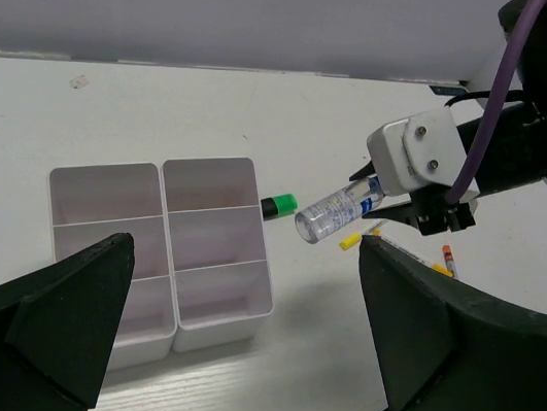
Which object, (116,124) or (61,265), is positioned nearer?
(61,265)

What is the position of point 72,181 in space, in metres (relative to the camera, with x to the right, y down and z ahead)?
(-0.183, -0.022, 0.360)

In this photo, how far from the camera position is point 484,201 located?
70.6 centimetres

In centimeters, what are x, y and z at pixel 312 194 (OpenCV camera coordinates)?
(5.7, -1.7, 60.0)

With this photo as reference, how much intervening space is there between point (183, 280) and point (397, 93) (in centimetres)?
64.9

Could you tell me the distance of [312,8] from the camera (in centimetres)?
71.3

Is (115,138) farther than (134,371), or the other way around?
(115,138)

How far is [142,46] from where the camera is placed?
2.236ft

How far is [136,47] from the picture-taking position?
26.79 inches

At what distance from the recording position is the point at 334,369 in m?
0.451

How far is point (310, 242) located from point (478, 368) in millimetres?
298

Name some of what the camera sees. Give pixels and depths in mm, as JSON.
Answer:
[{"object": "green cap", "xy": [280, 204], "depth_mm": 550}, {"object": "tray", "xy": [169, 245], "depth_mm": 367}]

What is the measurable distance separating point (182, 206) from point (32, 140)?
24.3 cm

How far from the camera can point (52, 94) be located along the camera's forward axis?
1.875 feet

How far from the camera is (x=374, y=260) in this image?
13.0 cm

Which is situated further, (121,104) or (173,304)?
(121,104)

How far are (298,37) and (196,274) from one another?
21.56 inches

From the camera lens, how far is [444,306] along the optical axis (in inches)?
3.25
